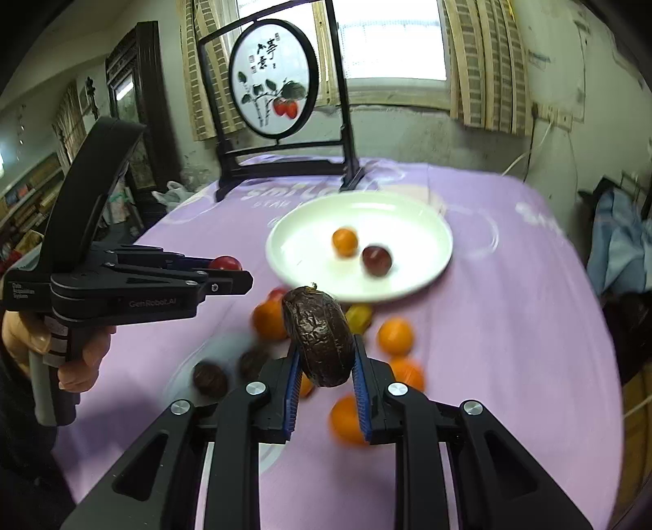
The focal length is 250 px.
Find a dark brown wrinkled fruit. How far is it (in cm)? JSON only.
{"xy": [313, 319], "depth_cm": 9.4}
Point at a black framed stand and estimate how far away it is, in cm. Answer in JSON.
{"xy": [234, 173], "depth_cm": 61.2}
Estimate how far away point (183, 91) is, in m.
1.02
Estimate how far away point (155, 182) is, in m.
1.31
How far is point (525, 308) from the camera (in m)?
0.23
